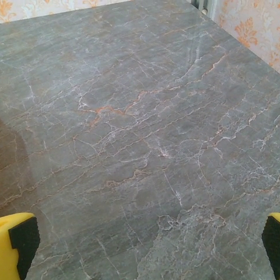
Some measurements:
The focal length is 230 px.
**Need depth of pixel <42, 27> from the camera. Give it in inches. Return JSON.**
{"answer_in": 13.9}

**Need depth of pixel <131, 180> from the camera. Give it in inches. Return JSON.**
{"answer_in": 7.1}

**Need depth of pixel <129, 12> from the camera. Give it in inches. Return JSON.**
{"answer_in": 14.7}

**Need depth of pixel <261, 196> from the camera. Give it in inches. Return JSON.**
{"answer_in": 6.4}

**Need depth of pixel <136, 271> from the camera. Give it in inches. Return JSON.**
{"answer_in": 5.5}

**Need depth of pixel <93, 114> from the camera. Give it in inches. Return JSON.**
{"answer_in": 8.9}

